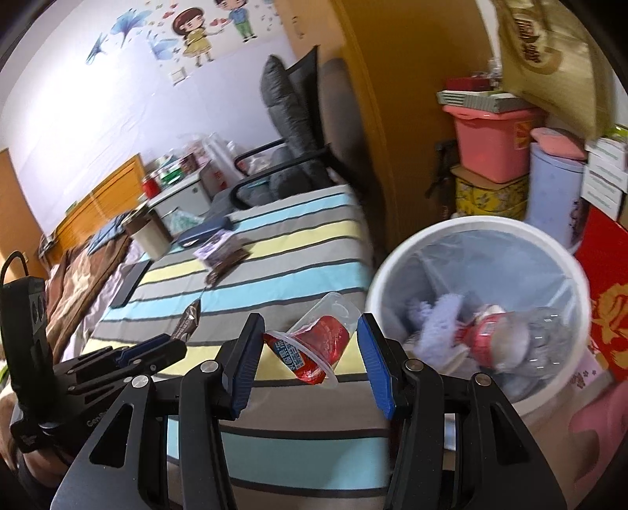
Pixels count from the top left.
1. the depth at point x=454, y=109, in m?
~0.456 m
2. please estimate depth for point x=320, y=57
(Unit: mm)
~604 mm
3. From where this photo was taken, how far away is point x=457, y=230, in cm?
~26.1 cm
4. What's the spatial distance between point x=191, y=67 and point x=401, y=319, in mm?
~1510 mm
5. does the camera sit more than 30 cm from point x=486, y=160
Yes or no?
yes
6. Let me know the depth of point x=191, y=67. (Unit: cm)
~90.6 cm
